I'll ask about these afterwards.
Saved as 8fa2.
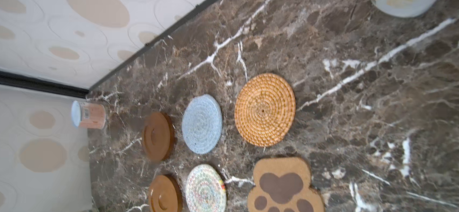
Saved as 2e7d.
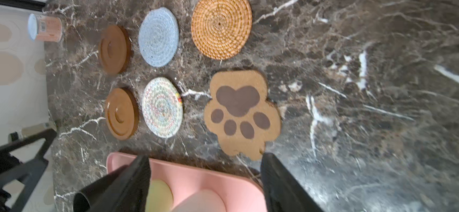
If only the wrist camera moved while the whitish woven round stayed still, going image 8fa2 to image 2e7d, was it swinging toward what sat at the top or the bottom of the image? the bottom
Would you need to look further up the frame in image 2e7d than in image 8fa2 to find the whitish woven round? yes
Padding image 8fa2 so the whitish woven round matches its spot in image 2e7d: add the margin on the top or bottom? bottom
